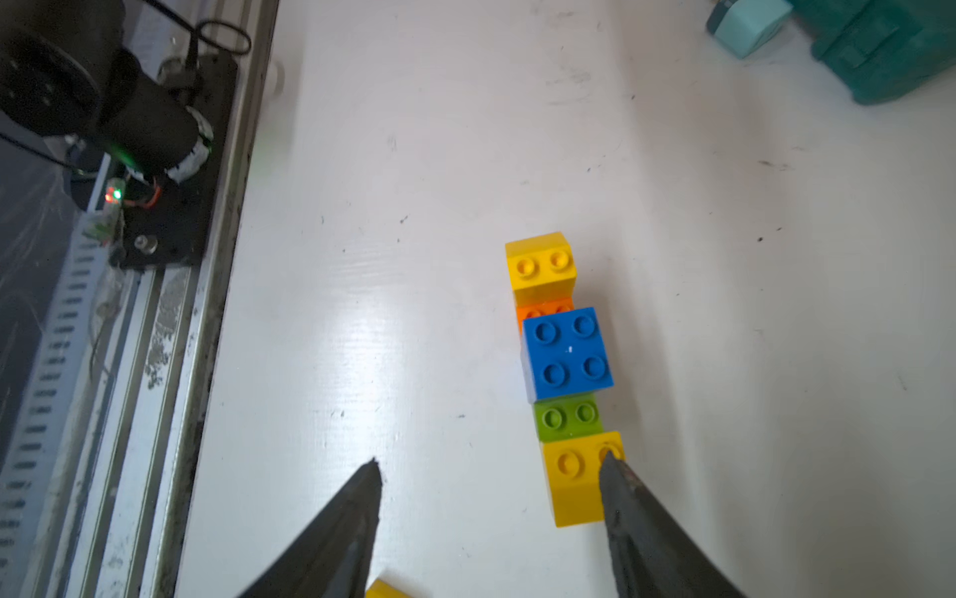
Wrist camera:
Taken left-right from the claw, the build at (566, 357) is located four centimetres to the right.
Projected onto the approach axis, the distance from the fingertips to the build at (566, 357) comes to six centimetres.
